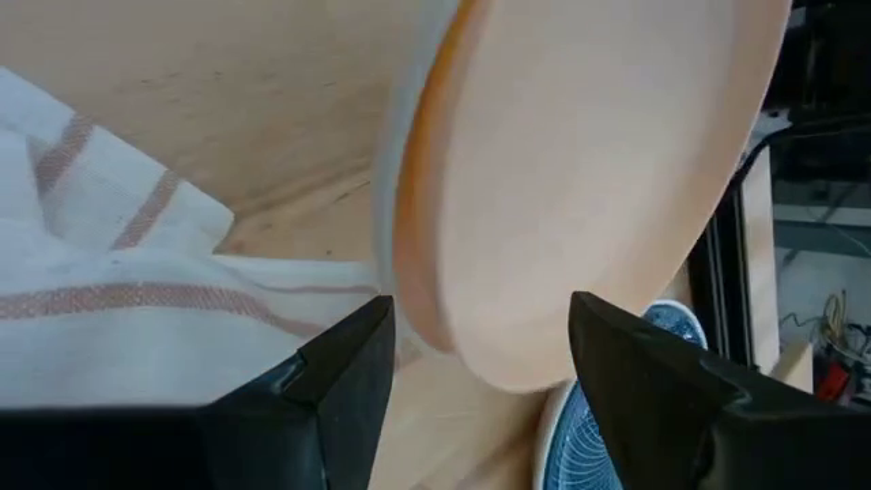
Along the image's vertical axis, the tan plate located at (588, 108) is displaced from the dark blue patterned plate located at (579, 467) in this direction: up.
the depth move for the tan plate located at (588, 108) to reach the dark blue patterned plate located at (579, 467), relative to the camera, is farther
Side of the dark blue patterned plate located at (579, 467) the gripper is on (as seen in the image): left
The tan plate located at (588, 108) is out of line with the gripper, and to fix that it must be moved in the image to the left.
